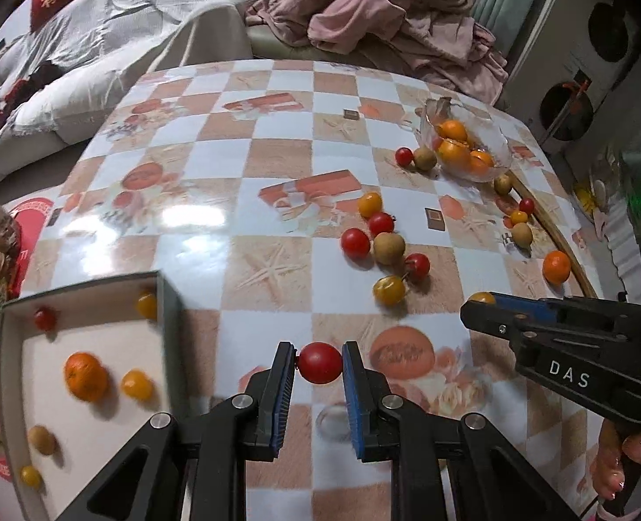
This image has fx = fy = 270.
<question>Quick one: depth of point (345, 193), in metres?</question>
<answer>0.245 meters</answer>
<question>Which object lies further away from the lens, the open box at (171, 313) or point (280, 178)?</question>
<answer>Point (280, 178)</answer>
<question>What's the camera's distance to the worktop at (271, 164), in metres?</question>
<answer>0.253 meters</answer>
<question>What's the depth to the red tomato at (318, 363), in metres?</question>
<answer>0.106 meters</answer>
